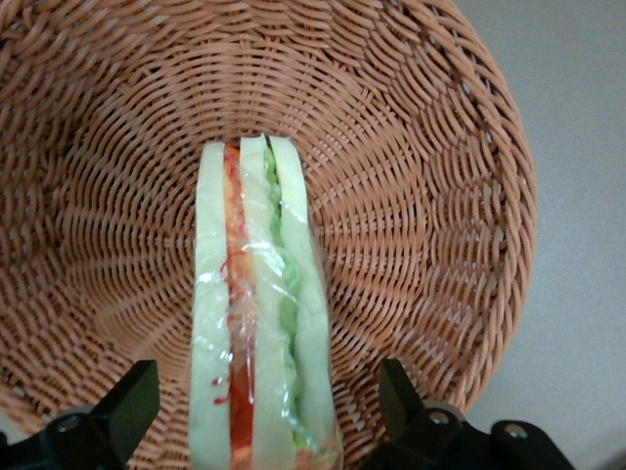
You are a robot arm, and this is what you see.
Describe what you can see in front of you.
A sandwich in clear plastic wrap is in a round, brown wicker basket, between the two black jaws of your gripper. The basket rests on a plain grey surface.
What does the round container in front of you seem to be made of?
It seems to be made of woven wicker.
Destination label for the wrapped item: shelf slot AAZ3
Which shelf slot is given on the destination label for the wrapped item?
The label gives shelf slot AAZ3.
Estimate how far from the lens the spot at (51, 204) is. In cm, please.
21.7 cm.
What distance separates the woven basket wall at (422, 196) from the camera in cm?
21.4 cm.
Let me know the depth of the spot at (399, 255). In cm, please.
21.8 cm.
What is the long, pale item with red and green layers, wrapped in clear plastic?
A wrapped sandwich.
